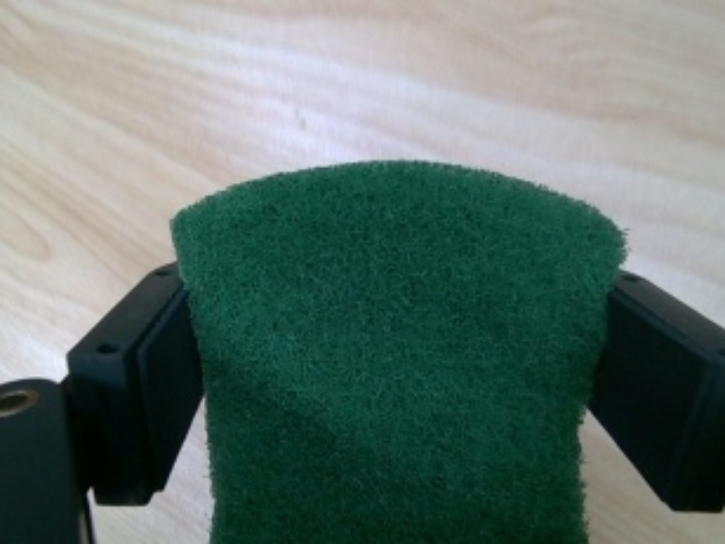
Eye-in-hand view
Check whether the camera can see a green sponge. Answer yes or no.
Yes
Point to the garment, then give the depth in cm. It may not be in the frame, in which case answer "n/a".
n/a
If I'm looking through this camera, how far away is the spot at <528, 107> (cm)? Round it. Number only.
17
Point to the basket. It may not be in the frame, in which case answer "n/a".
n/a
